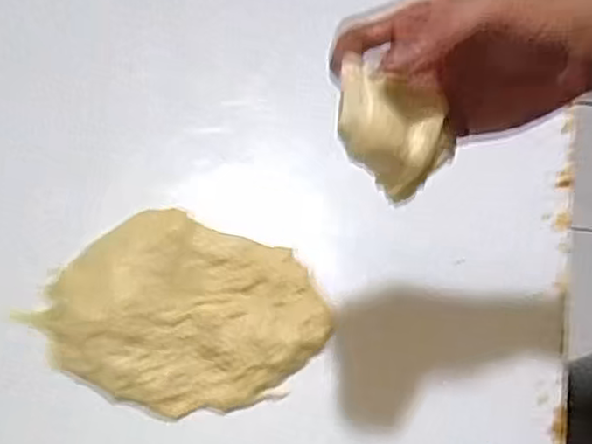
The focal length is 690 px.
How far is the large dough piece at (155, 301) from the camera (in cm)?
60.8
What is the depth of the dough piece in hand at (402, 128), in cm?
37.8
